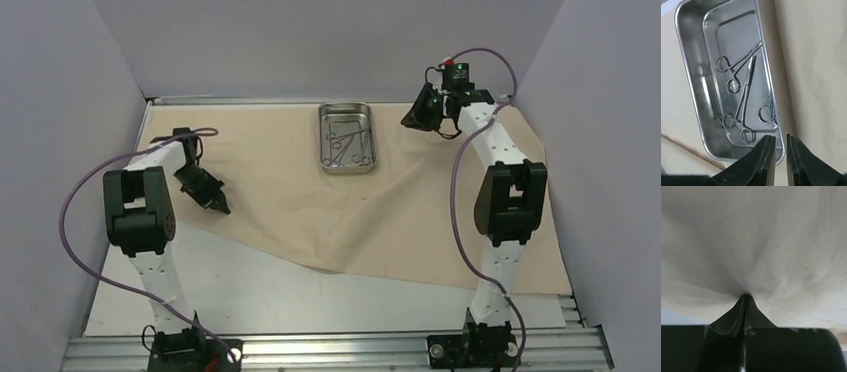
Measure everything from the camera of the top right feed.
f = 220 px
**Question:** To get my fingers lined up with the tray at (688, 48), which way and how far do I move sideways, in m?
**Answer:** 0.142 to the left

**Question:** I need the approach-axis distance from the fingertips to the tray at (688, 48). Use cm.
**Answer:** 21.0

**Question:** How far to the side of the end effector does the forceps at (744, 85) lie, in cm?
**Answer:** 5.2 to the left

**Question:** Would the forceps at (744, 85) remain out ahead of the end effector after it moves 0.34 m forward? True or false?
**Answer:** false

